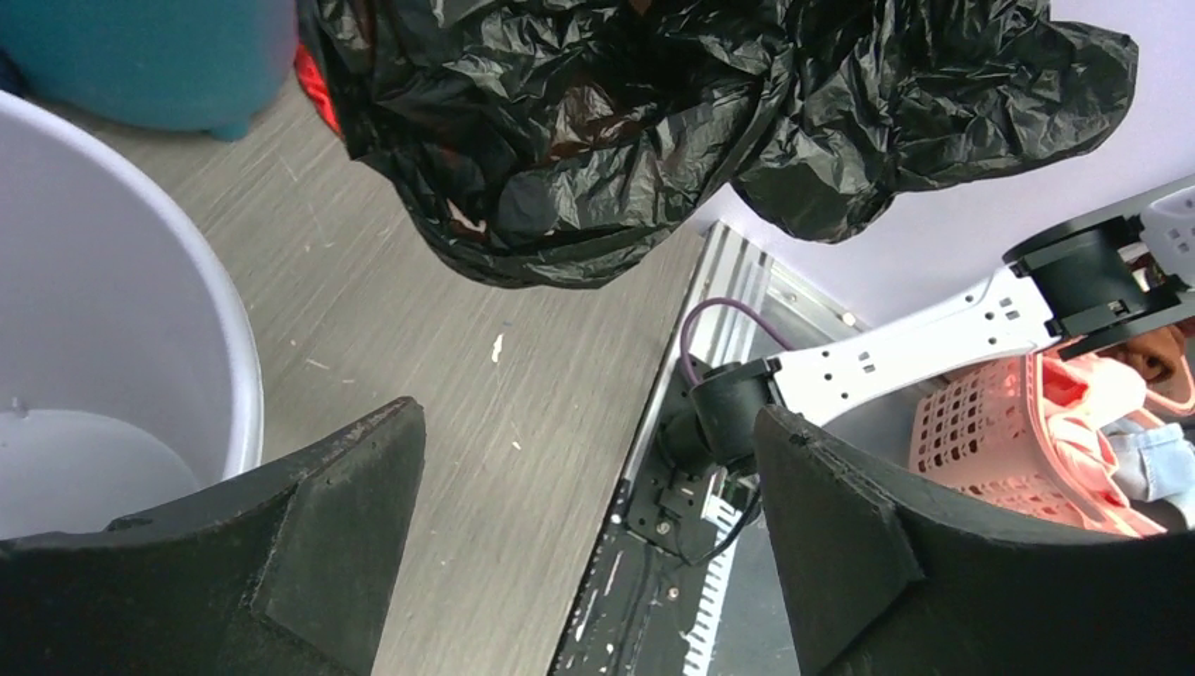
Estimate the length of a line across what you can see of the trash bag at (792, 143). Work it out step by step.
True span: about 23.0 cm
Endpoints: (345, 143), (1097, 143)
Apparent span = 1097 - 345 = 752 px
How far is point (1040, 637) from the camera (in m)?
0.06
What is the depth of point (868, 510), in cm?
8.7
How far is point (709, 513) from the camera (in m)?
0.57
